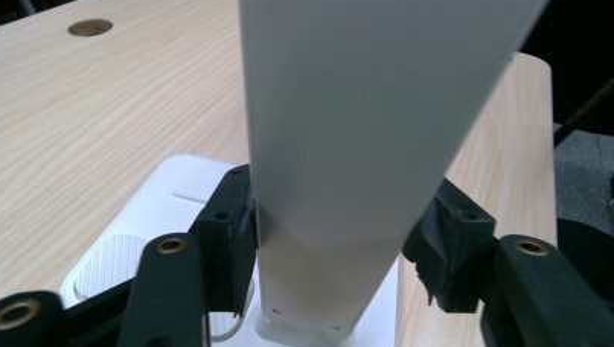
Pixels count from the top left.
the post at <346, 143> or the point at <140, 61> nearer to camera
=> the post at <346, 143>
the point at <203, 99> or the point at <122, 308> nearer to camera
=> the point at <122, 308>
the point at <66, 20> or the point at <124, 242> nearer to camera
=> the point at <124, 242>
the point at <489, 294> or the point at <503, 145> nearer to camera
=> the point at <489, 294>
The point at <66, 20> is how far from the post at <346, 143>?
=> approximately 491 millimeters
Using depth, how far is the point at <203, 99> from the point at <122, 308>?
=> approximately 270 millimeters
How far is the point at <503, 145> located from the point at <140, 61>?
=> approximately 368 millimeters
